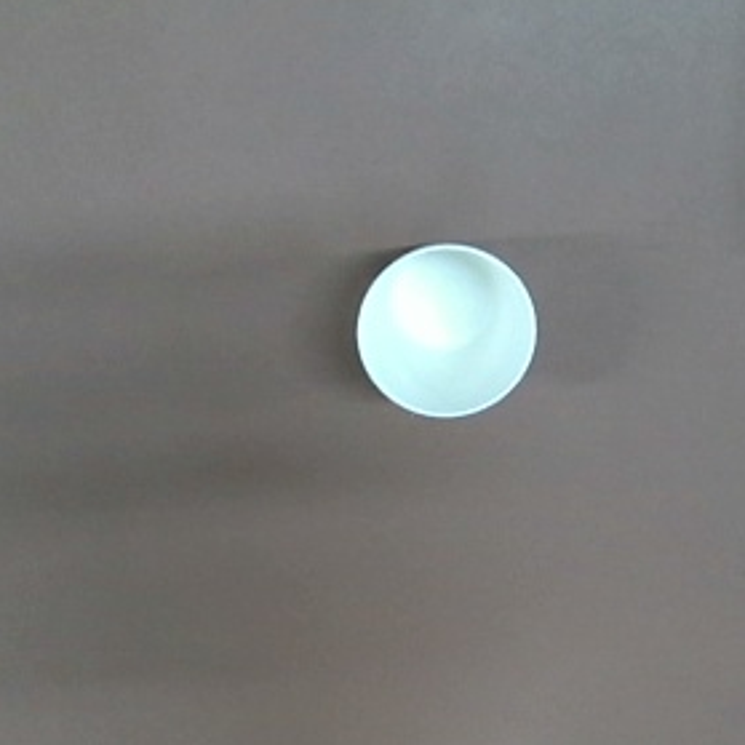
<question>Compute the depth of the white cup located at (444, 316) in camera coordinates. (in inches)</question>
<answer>20.0 in</answer>
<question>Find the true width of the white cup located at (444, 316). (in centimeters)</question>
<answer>7.8 cm</answer>
